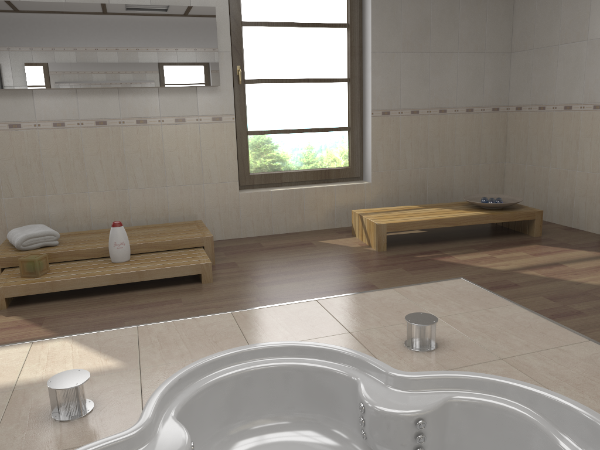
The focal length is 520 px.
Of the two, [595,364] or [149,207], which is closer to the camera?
[595,364]

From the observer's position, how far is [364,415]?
209 cm

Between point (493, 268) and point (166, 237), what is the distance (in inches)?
90.4

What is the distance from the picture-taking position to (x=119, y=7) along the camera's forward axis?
12.7 ft

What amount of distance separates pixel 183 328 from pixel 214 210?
1903 mm

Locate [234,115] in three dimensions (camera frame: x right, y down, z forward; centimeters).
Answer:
(-55, -92, 437)

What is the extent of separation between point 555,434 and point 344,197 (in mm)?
3150

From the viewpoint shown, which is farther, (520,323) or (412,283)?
(412,283)

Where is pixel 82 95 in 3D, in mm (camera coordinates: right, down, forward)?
(-1663, -994, 3980)

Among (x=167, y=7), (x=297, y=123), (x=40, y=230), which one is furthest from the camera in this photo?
(x=297, y=123)

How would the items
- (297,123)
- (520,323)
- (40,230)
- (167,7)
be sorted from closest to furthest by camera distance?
(520,323), (40,230), (167,7), (297,123)

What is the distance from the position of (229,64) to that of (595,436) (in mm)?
3599

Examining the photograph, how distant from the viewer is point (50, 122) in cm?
395

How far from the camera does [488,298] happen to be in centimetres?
297

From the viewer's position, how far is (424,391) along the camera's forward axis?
211cm

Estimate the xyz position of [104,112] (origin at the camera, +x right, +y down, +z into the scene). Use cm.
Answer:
(-153, -88, 405)

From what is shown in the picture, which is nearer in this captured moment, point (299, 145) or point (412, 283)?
point (412, 283)

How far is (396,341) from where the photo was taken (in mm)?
2465

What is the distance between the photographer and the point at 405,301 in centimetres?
297

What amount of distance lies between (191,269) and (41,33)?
2072 mm

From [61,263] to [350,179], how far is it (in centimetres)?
268

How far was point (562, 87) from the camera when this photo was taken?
4.54 m

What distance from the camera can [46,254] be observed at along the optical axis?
128 inches
